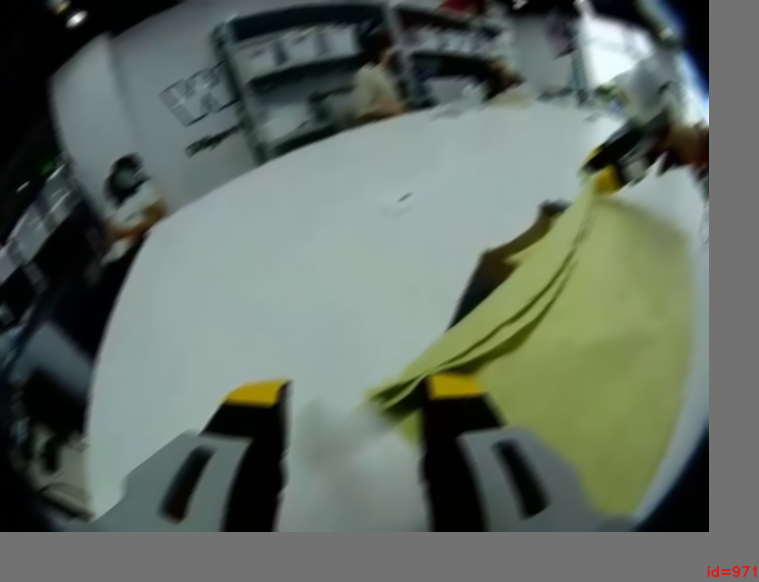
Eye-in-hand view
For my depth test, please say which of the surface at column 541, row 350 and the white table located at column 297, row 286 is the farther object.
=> The white table located at column 297, row 286
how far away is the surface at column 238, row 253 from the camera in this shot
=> 30.1 centimeters
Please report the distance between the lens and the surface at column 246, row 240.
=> 32.5 centimeters
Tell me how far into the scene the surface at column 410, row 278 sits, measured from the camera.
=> 19.7 centimeters
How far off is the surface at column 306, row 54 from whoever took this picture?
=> 138.2 centimeters
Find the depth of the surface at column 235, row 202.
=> 48.6 centimeters
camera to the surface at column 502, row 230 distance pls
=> 21.1 centimeters
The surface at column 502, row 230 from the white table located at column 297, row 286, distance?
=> 20.0 centimeters
